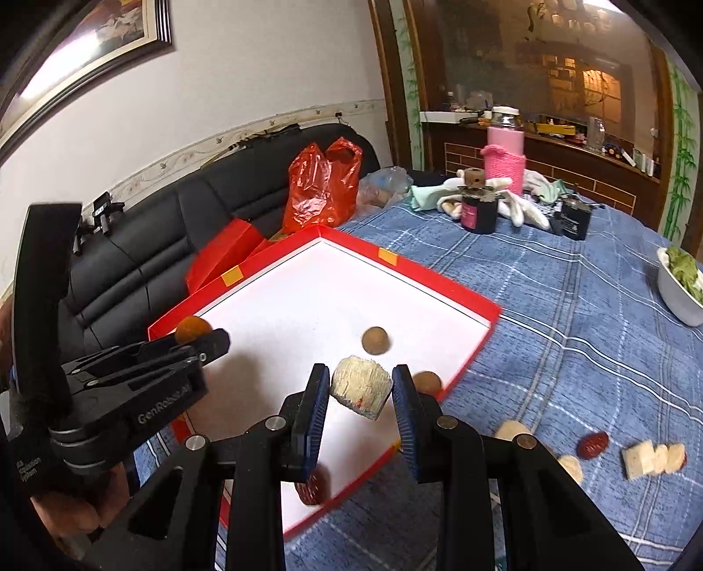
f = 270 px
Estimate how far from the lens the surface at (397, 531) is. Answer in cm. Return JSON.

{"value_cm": 12}

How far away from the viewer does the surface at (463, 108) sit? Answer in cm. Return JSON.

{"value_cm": 109}

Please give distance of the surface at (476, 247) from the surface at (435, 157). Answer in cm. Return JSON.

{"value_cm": 123}

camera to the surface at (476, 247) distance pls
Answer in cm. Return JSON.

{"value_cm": 33}

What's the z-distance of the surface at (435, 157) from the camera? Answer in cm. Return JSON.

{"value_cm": 129}

